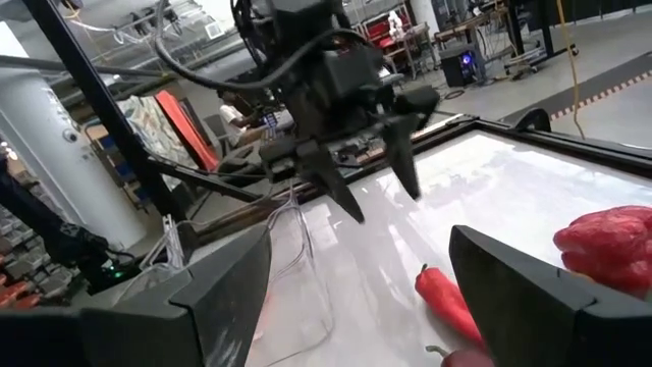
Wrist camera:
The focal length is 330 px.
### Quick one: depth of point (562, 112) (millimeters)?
About 2812 millimeters.

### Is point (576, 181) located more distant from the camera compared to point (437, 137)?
Nope.

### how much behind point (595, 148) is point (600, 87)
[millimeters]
About 2512 millimeters.

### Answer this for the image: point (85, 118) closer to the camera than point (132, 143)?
Nope.

